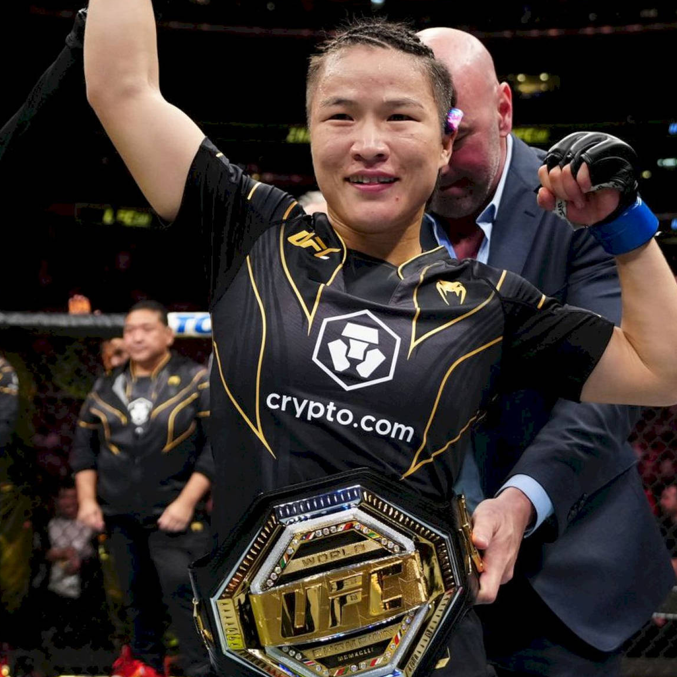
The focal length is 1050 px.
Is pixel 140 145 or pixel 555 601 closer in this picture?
pixel 140 145

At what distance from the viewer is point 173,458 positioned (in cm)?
441

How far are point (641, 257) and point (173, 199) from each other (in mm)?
564

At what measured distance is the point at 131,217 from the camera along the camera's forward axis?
1996 cm

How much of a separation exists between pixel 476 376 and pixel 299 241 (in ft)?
0.88

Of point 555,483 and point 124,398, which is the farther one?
point 124,398

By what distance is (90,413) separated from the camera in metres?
4.64

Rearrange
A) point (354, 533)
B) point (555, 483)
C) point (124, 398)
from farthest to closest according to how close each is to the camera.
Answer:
point (124, 398) → point (555, 483) → point (354, 533)

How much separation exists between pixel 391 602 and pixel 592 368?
382mm

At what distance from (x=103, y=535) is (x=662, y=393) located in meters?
3.69

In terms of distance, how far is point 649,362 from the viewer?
1283 mm

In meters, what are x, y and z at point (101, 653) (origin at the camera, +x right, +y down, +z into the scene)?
(-1.09, 1.45, 4.86)

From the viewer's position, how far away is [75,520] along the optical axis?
535cm

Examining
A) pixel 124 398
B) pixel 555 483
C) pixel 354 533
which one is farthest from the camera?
pixel 124 398

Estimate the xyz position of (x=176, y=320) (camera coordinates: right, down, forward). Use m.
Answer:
(-0.75, -0.09, 4.88)

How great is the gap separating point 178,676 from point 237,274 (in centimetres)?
377

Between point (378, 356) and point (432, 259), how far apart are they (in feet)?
0.61

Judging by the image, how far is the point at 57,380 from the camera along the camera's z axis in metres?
5.40

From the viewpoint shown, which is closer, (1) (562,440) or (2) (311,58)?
(2) (311,58)

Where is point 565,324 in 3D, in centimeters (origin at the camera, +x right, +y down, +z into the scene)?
(28, -2, 131)

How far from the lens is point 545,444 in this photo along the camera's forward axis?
162 cm

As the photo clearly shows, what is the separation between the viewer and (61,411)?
603cm

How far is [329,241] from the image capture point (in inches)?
50.8
